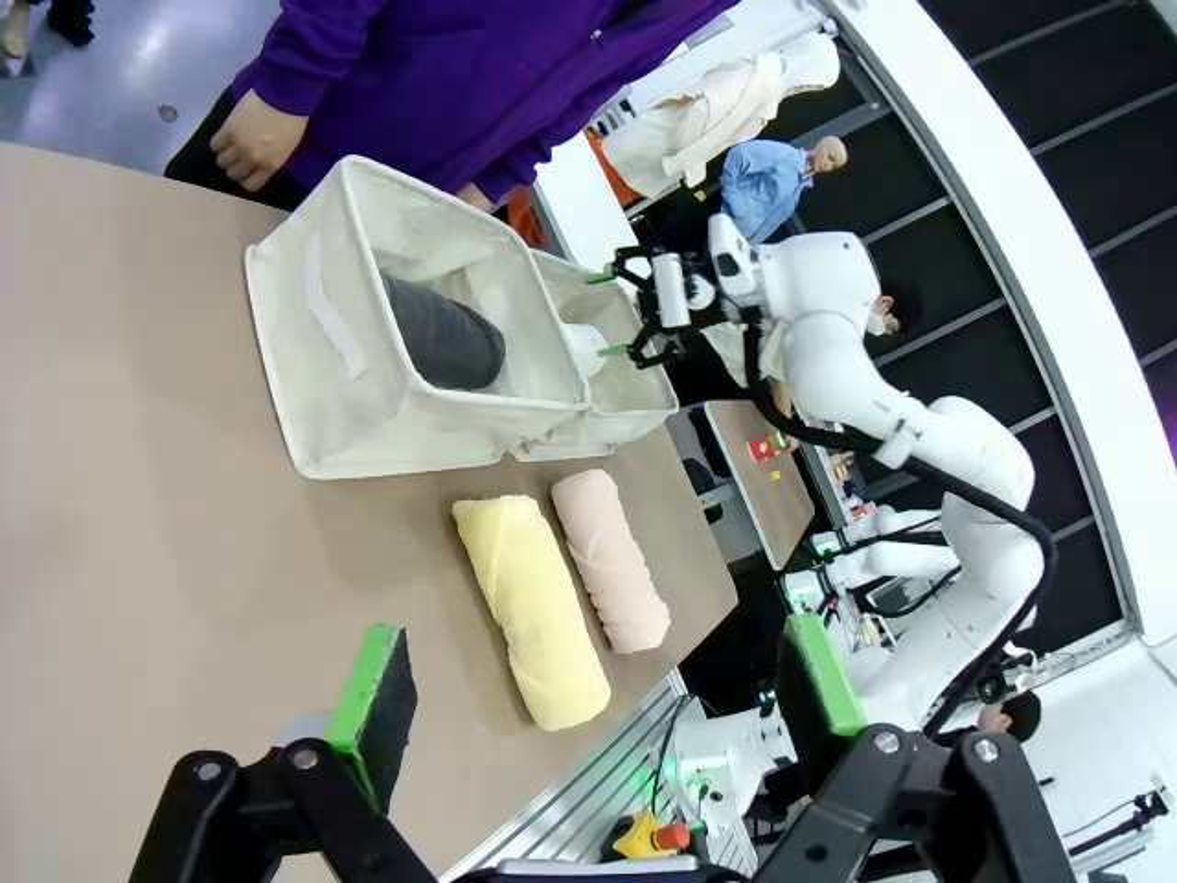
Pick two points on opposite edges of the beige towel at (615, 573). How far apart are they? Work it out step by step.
Actual size ≈ 21.6 cm
Opposite edges: (575, 475), (648, 650)
Apparent size = √((648 − 575)² + (650 − 475)²) = 190 px
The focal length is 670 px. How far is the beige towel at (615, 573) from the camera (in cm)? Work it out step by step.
Distance from the camera = focal length × actual size / apparent size = 670 × 21.6 / 190 = 76.2 cm
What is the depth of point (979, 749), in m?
0.09
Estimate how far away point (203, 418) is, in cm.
41.6
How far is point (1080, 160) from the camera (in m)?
2.84
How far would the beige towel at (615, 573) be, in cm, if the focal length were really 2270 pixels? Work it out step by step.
Distance from the camera = focal length × actual size / apparent size = 2270 × 21.6 / 190 = 258.1 cm
